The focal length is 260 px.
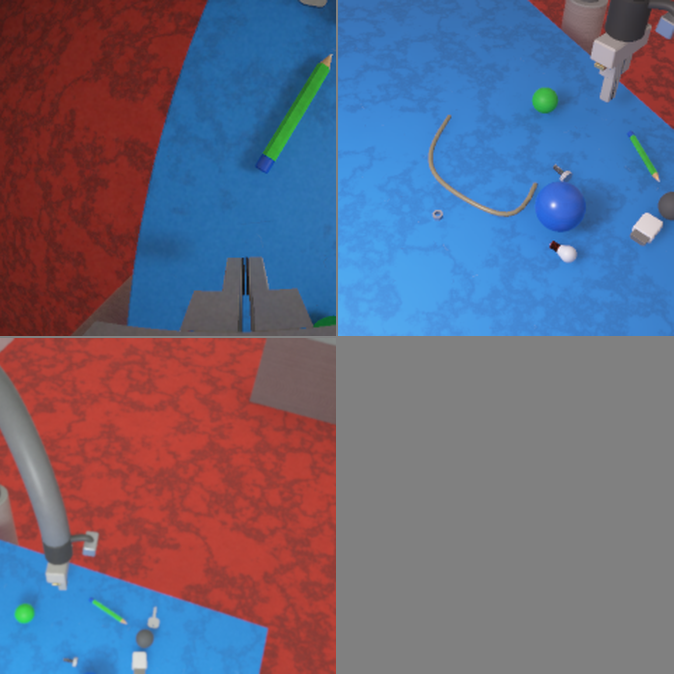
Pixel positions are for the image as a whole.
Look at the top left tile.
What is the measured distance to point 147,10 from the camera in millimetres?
1077

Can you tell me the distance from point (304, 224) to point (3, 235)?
1.645 m

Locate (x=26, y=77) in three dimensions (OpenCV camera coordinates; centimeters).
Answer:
(-81.4, -49.5, 128.1)

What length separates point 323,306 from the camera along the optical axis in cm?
16.1

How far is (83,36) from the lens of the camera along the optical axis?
1.173 m

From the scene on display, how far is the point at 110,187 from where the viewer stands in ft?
3.648

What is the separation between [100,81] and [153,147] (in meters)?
0.404

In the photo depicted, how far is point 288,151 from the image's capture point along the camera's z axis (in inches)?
6.74

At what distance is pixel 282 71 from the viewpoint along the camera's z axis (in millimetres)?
172

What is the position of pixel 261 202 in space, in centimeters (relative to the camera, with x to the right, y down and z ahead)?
(6.6, 2.5, 17.7)

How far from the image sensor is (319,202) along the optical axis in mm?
164

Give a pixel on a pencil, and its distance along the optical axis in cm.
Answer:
[294, 115], 16.1 cm

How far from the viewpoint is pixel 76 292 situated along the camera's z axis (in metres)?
1.190

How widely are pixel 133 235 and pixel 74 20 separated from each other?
1109 millimetres
